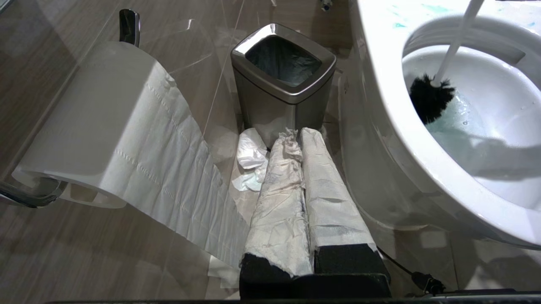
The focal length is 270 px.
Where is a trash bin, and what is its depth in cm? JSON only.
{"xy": [282, 63], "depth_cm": 75.8}
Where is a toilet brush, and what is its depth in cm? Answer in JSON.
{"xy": [431, 91], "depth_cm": 60.4}
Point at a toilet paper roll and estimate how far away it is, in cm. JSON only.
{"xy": [119, 144], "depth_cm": 17.6}
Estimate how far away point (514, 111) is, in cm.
53.5
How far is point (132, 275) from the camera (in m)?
0.370
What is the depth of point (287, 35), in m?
0.713
